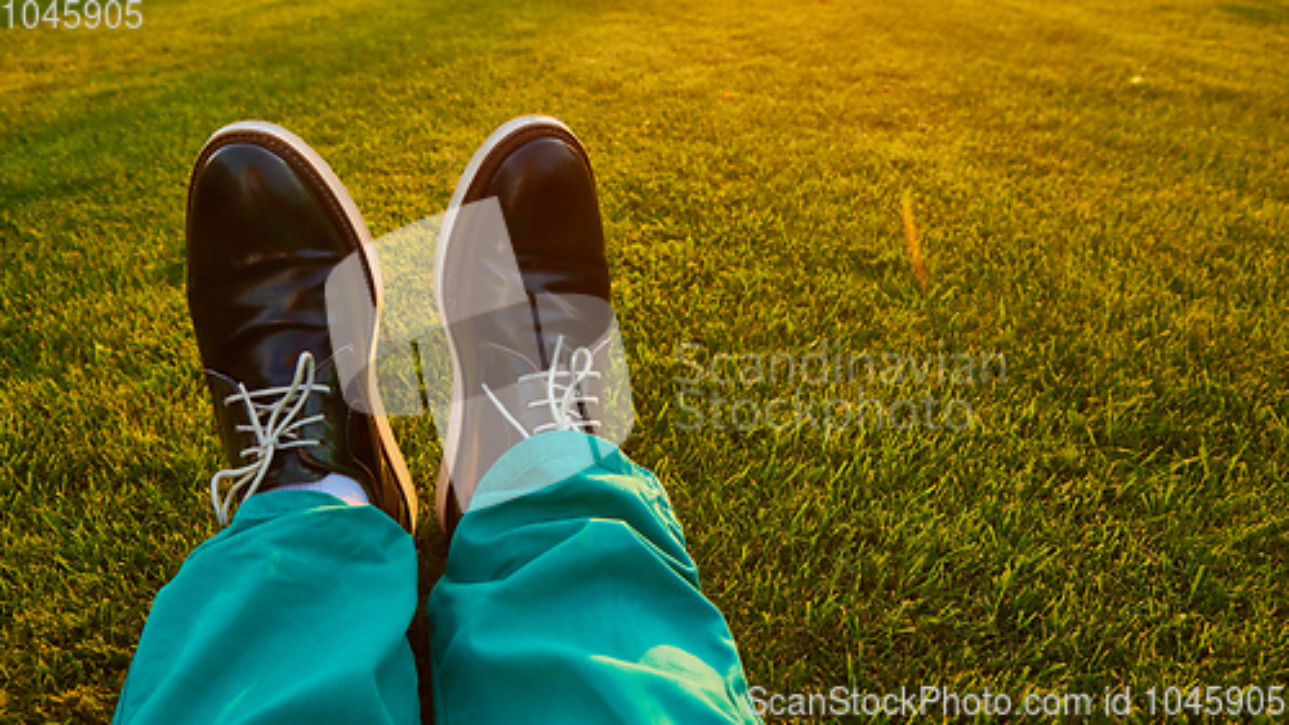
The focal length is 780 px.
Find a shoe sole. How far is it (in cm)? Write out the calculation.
Pixel: (444, 241)
Endpoints: (439, 525), (511, 122)
Apparent size = √((511 − 439)² + (525 − 122)²) = 409 px
Actual size ≈ 27.2 cm
Depth = focal length × actual size / apparent size = 780 × 27.2 / 409 = 51.9 cm
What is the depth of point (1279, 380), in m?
0.527
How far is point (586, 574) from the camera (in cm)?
32.8
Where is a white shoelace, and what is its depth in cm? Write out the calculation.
Pixel: (266, 434)
Endpoints: (217, 517), (313, 357)
Apparent size = √((313 − 217)² + (517 − 357)²) = 187 px
Actual size ≈ 10.3 cm
Depth = focal length × actual size / apparent size = 780 × 10.3 / 187 = 43.0 cm
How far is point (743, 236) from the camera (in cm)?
63.8
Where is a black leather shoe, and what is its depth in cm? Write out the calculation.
Pixel: (519, 303)
Endpoints: (452, 530), (540, 117)
Apparent size = √((540 − 452)² + (530 − 117)²) = 422 px
Actual size ≈ 27.6 cm
Depth = focal length × actual size / apparent size = 780 × 27.6 / 422 = 51.0 cm
